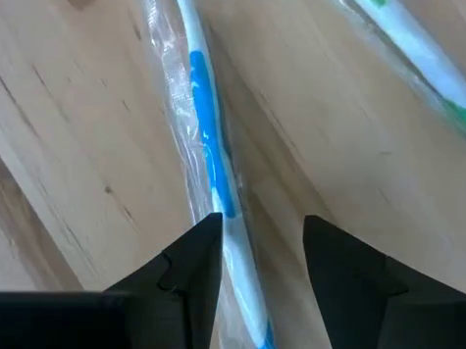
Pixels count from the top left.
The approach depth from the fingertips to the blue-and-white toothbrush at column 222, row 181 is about 12 millimetres.
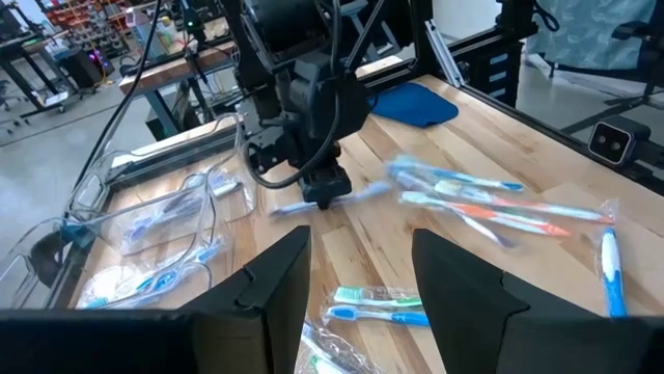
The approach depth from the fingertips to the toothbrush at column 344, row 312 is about 182 millimetres.
